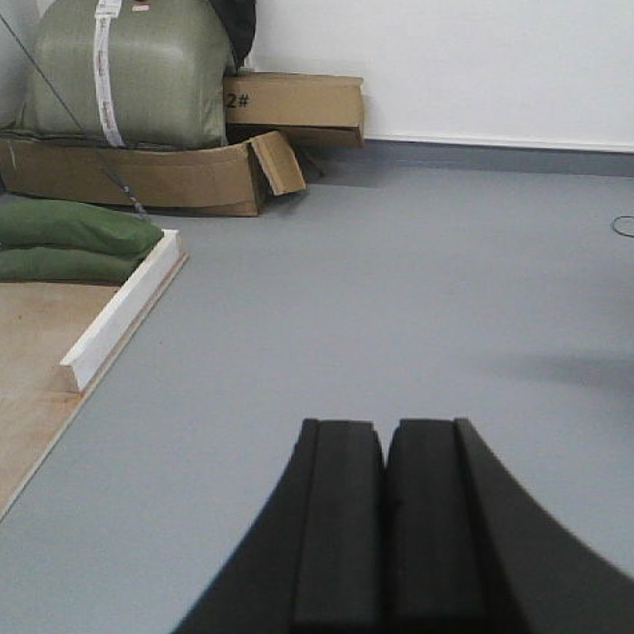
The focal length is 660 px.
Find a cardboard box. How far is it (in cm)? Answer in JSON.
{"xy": [319, 110], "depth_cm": 239.0}
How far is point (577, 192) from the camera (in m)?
2.574
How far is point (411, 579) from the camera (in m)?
0.095
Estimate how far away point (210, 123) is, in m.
2.180
